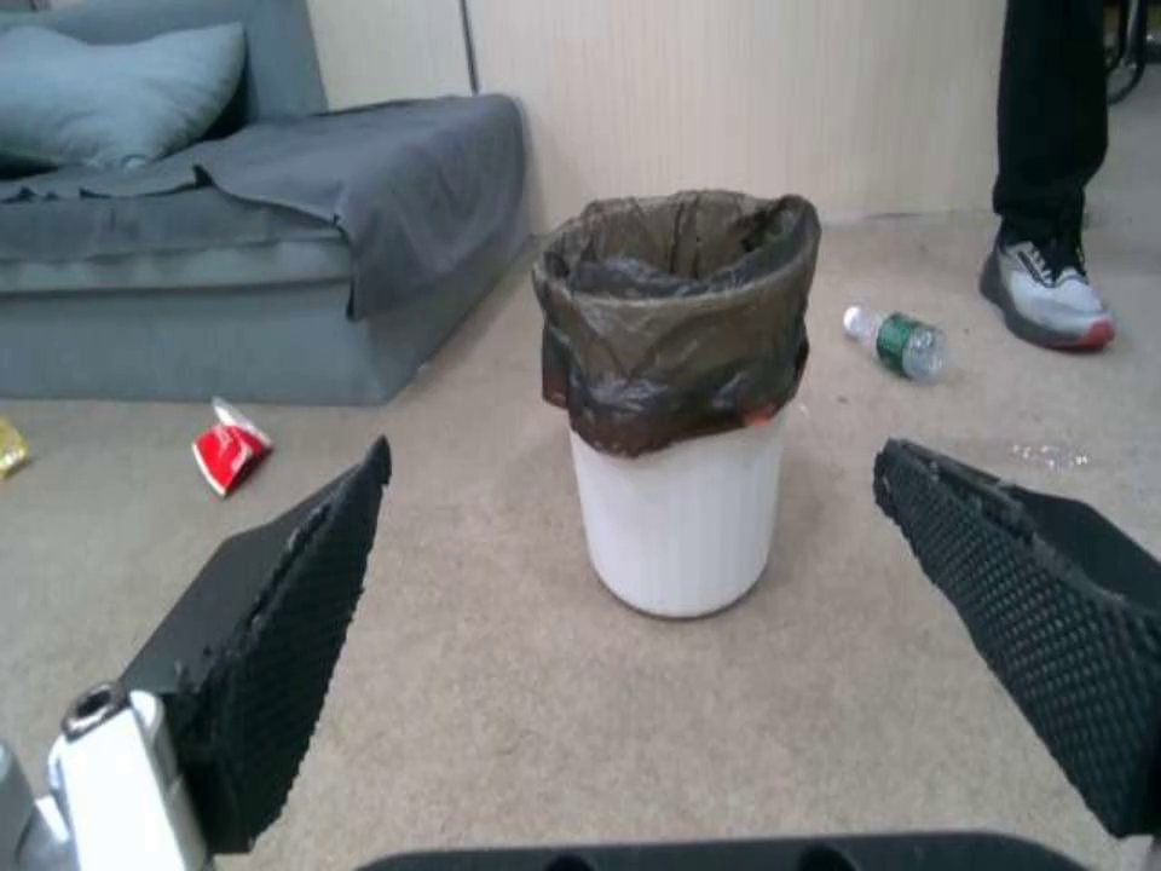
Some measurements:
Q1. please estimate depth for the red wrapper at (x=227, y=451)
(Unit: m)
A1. 0.887

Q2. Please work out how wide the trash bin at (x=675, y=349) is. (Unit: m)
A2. 0.219

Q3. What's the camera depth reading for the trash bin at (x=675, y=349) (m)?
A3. 0.454

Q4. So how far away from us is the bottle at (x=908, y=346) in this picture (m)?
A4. 0.854

